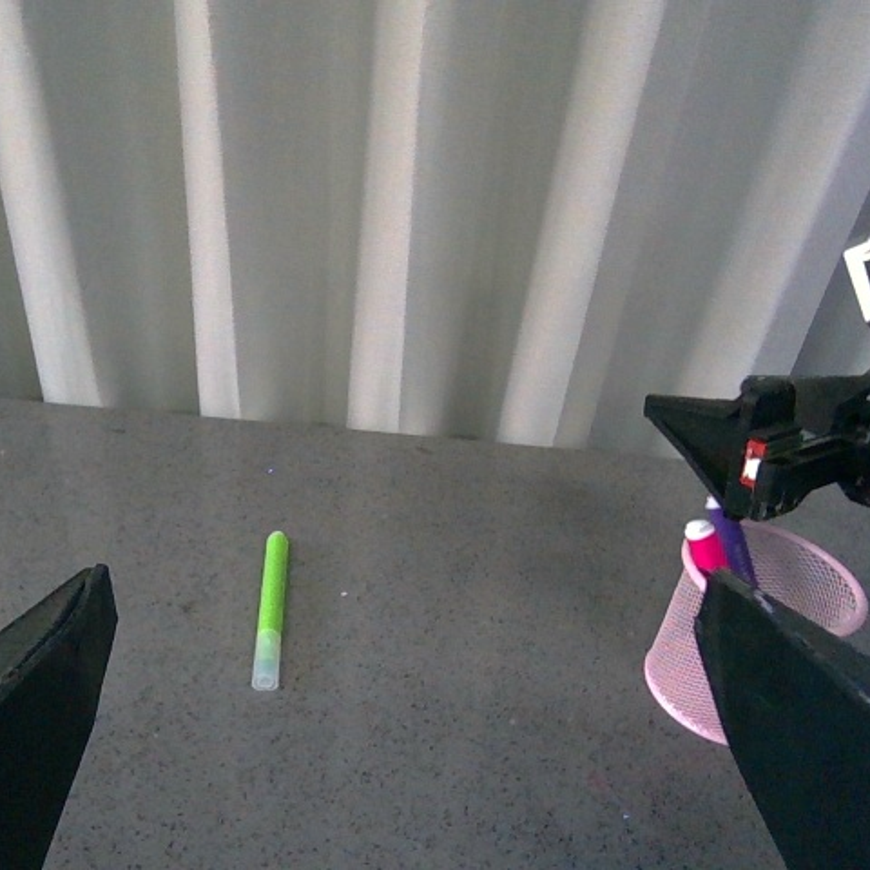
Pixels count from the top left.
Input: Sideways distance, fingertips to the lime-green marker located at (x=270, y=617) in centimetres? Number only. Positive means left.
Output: 4.8
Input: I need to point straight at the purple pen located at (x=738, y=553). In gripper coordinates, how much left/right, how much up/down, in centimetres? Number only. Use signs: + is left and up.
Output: [-21.7, -18.3]
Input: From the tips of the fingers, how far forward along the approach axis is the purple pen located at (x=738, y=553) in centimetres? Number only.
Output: 23.9
